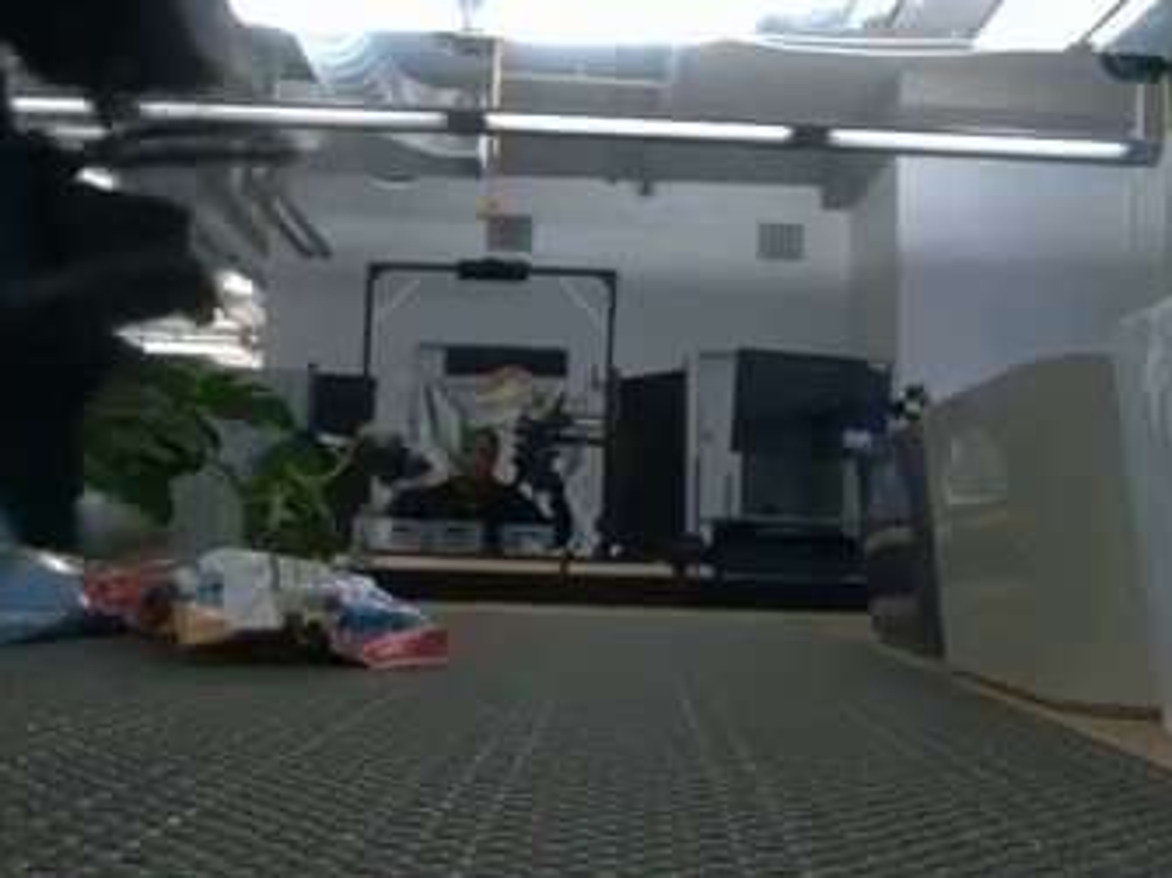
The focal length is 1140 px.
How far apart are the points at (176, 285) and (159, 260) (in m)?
0.009
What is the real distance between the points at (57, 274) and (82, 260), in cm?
0.8
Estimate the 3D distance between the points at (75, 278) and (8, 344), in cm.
3.3
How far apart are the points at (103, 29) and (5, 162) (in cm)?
5.7
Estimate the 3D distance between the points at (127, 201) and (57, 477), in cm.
10.2
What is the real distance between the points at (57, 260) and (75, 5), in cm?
8.2
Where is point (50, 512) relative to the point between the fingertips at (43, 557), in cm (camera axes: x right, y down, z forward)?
0.8, -1.7, -1.3
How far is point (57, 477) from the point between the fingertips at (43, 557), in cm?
3.4
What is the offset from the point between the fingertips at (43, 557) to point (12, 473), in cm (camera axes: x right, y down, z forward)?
0.4, -3.1, -2.9
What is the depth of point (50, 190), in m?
0.39
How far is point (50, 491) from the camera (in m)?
0.39
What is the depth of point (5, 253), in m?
0.36
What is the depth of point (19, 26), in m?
0.34
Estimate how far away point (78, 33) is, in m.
0.35
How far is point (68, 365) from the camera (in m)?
0.37
